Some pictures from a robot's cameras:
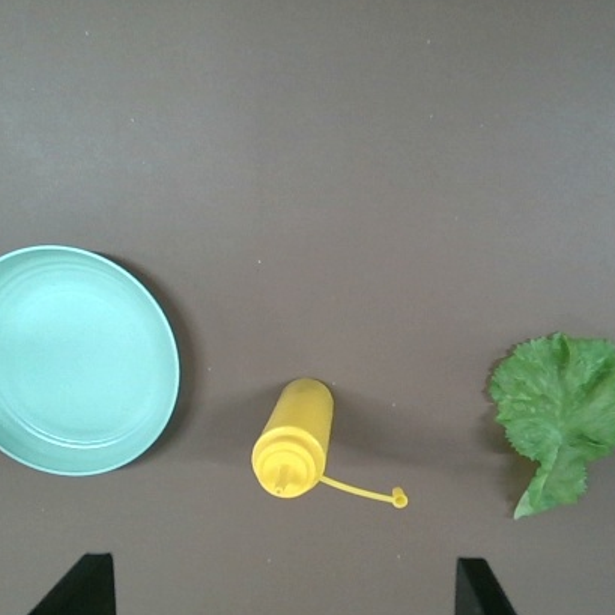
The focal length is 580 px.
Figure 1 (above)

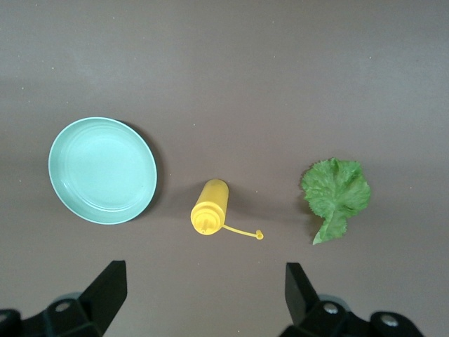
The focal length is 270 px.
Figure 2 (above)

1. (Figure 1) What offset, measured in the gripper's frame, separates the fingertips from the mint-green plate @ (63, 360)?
left 21.6 centimeters / up 1.9 centimeters / forward 34.7 centimeters
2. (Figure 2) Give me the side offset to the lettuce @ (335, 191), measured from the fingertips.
right 21.1 centimeters
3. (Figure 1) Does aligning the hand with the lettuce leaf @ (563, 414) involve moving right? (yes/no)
yes
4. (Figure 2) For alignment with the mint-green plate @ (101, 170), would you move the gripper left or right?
left
